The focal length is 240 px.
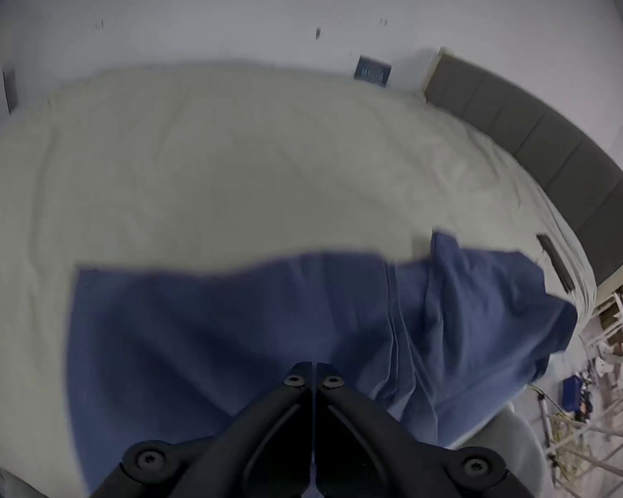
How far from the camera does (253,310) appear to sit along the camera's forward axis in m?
0.14

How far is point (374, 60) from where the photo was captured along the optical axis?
86.3cm

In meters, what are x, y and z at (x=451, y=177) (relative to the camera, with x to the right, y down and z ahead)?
(0.250, -0.131, 0.365)

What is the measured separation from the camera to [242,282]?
0.493ft

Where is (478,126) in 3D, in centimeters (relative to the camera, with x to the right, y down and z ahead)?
(61.8, -47.1, 66.7)

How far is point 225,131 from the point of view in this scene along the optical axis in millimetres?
279

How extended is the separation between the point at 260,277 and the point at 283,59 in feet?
3.50

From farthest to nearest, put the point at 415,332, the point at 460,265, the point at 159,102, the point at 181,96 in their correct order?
the point at 181,96, the point at 159,102, the point at 460,265, the point at 415,332

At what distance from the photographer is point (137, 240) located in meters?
0.15

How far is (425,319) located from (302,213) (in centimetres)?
13.9

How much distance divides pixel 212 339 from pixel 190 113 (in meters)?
0.35

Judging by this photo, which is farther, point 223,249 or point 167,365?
point 223,249

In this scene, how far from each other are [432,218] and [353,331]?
0.20m

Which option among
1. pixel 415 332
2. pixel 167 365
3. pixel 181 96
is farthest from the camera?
pixel 181 96

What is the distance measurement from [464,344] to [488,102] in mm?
933

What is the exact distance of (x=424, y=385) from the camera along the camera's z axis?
135 mm

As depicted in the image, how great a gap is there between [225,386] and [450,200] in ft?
1.17

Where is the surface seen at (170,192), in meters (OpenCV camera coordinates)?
(-0.130, -0.053, 0.192)

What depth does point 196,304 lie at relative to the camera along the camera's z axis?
0.438 feet

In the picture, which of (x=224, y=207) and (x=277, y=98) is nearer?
(x=224, y=207)

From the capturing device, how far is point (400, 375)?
0.449 ft

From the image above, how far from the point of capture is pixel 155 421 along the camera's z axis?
8.8 centimetres

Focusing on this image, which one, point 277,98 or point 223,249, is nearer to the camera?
point 223,249
